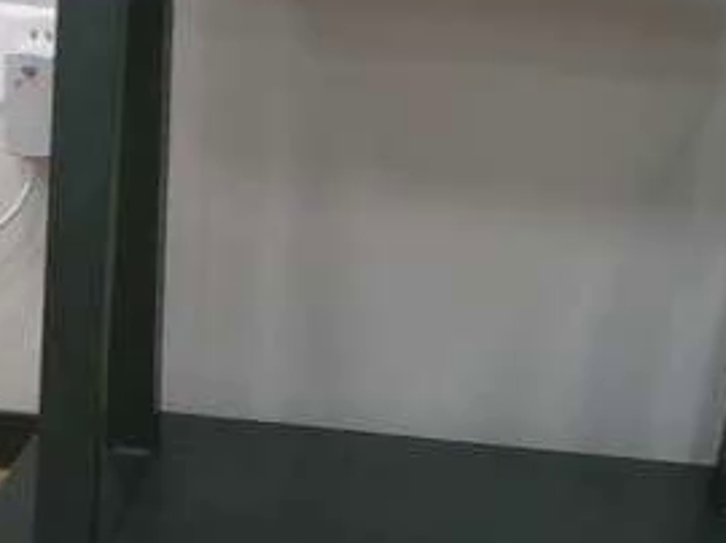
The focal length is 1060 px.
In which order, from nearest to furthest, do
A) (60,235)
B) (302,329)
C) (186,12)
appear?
(60,235)
(186,12)
(302,329)

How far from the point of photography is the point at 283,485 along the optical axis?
2.824 ft

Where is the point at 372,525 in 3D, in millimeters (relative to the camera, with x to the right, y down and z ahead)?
(7, 200, 811)

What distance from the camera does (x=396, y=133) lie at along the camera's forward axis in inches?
37.17

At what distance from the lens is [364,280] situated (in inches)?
38.56

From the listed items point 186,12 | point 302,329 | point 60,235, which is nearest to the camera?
point 60,235

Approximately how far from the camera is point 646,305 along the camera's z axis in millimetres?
992

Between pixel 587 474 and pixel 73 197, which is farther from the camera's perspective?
pixel 587 474

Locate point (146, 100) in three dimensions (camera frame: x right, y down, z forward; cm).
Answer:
(-16.3, -12.6, 80.1)

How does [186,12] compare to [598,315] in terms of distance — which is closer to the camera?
[186,12]

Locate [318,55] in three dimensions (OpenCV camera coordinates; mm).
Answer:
(-39, -181, 924)

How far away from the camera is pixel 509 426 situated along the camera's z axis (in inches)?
40.18

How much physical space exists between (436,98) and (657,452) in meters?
0.408

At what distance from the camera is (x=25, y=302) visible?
0.973m

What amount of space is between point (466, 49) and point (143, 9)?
28.5 centimetres

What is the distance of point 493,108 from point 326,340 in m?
0.257

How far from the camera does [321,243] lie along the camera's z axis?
96.9 centimetres

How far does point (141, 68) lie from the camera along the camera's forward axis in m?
0.791

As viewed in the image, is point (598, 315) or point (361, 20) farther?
point (598, 315)

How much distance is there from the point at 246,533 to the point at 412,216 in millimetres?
335

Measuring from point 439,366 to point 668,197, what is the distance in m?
0.255

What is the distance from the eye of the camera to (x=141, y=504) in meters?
0.805

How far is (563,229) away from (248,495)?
374mm
